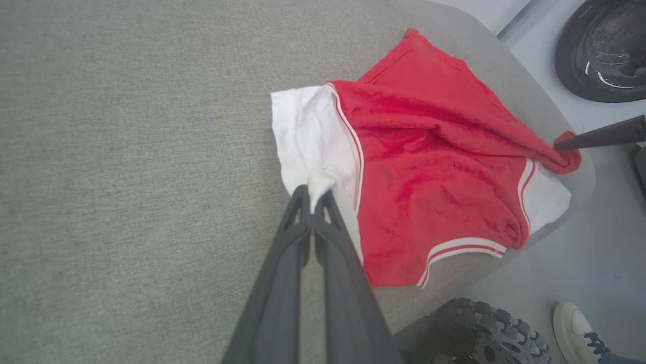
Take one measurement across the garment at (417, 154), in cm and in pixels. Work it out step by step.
Actual size ≈ 25.4 cm
Endpoints: (353, 82), (504, 251)
Apparent size = sqrt((504 - 353)^2 + (251 - 82)^2) = 227 px
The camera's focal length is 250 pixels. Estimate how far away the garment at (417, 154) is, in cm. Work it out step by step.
Depth = focal length * actual size / apparent size = 250 * 25.4 / 227 = 28.0 cm
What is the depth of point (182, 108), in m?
0.202
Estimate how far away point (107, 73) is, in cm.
19.5
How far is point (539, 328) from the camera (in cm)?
67.8
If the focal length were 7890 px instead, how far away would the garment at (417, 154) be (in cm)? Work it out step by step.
Depth = focal length * actual size / apparent size = 7890 * 25.4 / 227 = 882.8 cm
